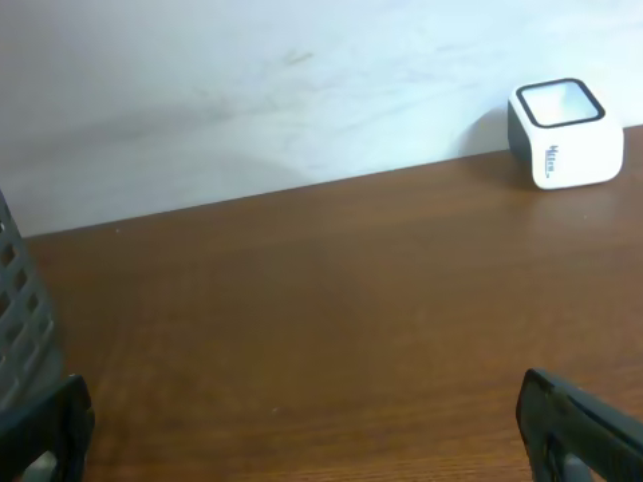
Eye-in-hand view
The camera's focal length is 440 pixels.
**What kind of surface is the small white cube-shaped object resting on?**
It is resting on a brown, wooden-looking surface.

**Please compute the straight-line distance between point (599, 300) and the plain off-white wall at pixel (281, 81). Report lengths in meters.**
0.430

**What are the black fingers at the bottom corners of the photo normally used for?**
gripping and picking up objects

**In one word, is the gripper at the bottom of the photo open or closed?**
open

